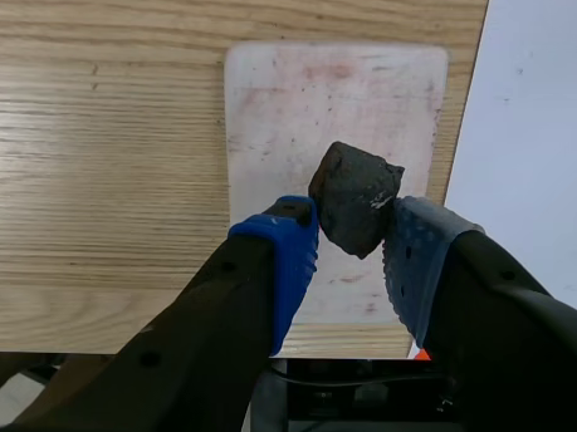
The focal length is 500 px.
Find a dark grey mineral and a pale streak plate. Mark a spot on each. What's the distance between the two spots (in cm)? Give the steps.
Dark grey mineral: pixel (356, 196), depth ≈ 13.2 cm
Pale streak plate: pixel (332, 135), depth ≈ 14.2 cm
Offset in the image plane ≈ 1.9 cm
Depth offset = 14.2 - 13.2 = 1.0 cm
Total distance = √(offset in the image plane² + depth offset²) = √(1.9² + 1.0²) = 2.1 cm
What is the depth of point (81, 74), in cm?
14.2
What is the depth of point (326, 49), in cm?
13.2
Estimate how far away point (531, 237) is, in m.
0.178
